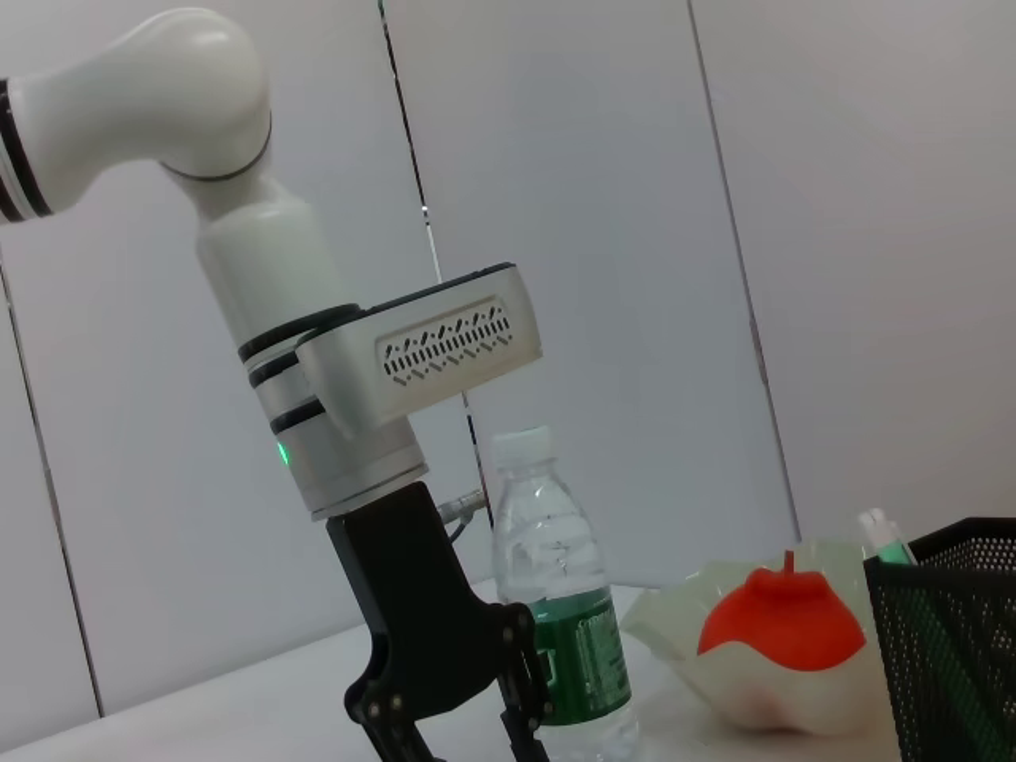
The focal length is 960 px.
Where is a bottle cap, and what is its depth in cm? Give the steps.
Pixel: (524, 448)
Opposite edges: (494, 453), (551, 443)
Span in pixels = sqrt((551 - 494)^2 + (453 - 443)^2) = 58 px
Physical span ≈ 3.0 cm
Distance from the camera = focal length * physical span / span in pixels = 960 * 3.0 / 58 = 49.7 cm
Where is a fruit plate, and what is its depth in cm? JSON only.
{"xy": [753, 691], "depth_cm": 47.0}
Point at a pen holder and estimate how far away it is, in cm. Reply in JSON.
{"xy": [943, 610], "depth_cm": 34.4}
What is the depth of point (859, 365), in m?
0.631
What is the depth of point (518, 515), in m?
0.500
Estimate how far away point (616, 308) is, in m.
0.810
